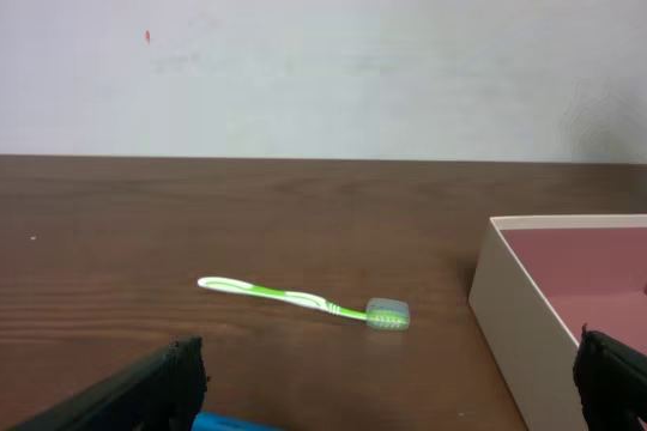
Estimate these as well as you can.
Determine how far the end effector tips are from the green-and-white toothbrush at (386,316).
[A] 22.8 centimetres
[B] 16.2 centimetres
A
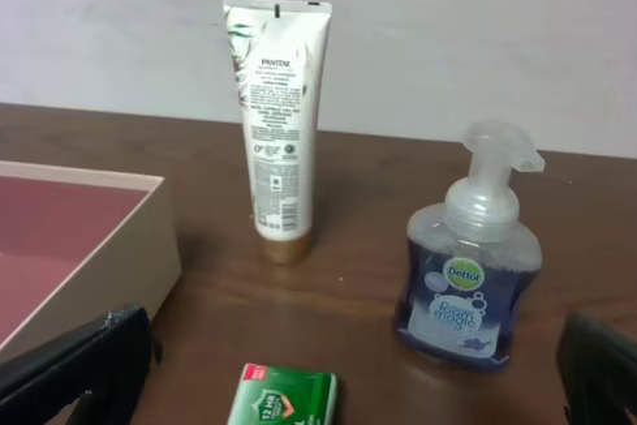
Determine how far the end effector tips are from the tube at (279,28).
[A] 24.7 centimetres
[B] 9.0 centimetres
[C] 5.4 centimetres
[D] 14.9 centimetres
A
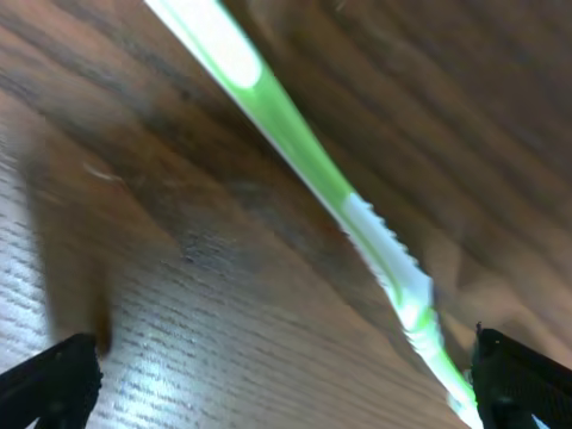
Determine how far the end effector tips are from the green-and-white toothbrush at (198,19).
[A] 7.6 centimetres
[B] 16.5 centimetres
A
